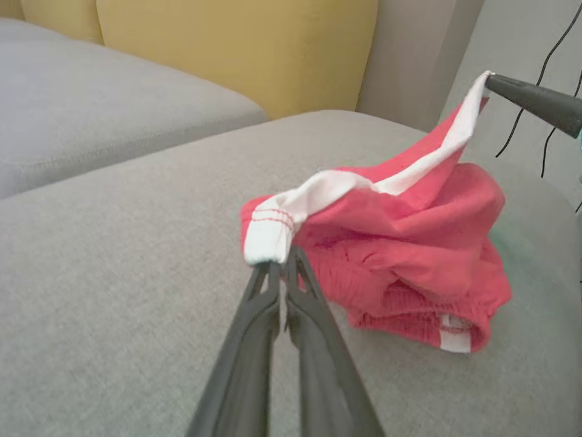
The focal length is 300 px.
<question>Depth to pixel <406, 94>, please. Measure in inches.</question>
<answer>33.4 inches</answer>
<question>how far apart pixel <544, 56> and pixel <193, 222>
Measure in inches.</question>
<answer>40.4 inches</answer>
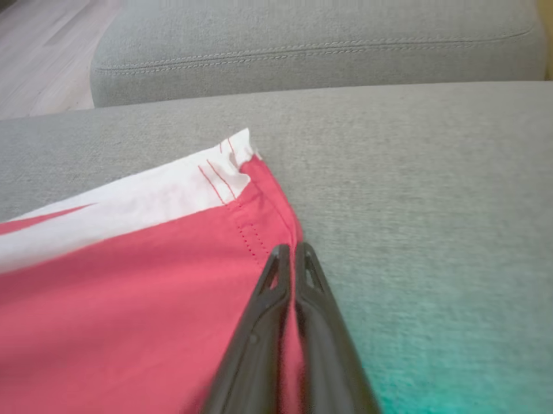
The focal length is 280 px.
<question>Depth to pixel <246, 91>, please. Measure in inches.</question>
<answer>12.9 inches</answer>
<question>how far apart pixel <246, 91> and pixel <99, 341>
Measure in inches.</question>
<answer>11.4 inches</answer>
